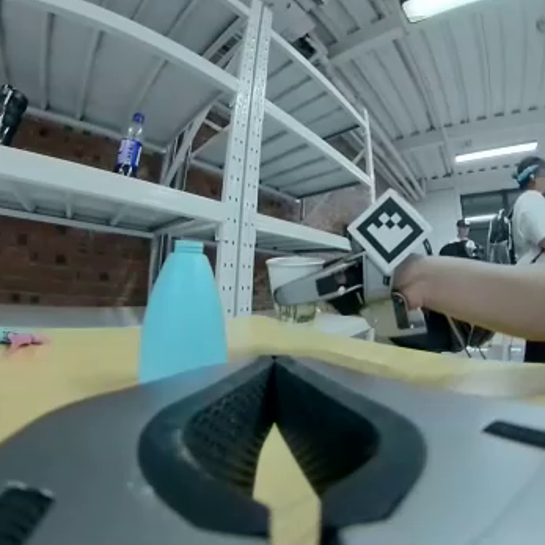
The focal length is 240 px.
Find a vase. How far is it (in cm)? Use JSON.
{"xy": [181, 311], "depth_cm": 18.1}
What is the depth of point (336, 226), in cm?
242.5
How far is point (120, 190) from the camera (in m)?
0.428
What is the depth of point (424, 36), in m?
1.530
